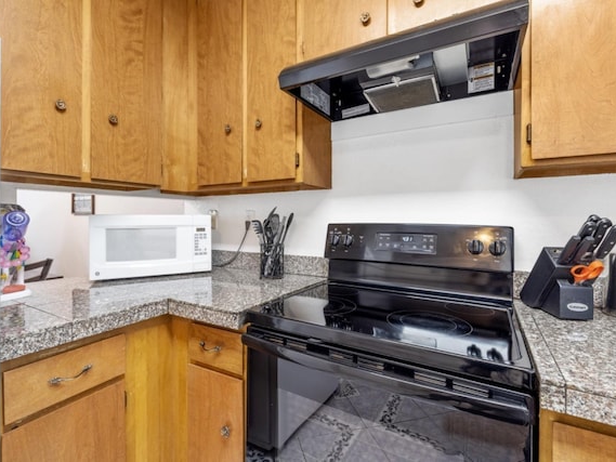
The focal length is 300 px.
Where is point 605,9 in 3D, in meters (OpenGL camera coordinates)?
(0.79, 0.59, -0.78)

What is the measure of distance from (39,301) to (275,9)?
1485mm

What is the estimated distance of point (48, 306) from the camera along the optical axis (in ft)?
3.34

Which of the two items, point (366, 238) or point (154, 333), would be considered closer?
point (154, 333)

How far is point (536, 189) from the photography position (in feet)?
3.67

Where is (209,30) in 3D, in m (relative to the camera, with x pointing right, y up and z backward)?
(-0.50, 1.03, -1.56)

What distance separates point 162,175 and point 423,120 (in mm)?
1289

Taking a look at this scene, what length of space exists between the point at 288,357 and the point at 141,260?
998 millimetres

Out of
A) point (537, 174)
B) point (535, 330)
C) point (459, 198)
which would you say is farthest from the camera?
point (459, 198)

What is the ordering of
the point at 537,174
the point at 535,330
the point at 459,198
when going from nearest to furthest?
the point at 535,330 < the point at 537,174 < the point at 459,198

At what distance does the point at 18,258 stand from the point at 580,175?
6.82 ft

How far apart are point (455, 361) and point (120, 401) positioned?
3.41ft

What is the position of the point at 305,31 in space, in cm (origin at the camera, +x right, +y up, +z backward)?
(-1, 83, -125)

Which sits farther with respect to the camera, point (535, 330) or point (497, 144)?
point (497, 144)

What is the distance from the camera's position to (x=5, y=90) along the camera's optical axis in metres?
1.04

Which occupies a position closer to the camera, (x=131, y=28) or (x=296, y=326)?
(x=296, y=326)

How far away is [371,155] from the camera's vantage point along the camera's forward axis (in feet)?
4.75

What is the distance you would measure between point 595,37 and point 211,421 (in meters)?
1.63

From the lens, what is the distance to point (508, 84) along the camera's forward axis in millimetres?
1103

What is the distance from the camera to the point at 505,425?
574mm

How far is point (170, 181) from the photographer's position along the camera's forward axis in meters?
1.59

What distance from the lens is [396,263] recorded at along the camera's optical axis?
4.18 feet

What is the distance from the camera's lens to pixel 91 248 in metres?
1.37
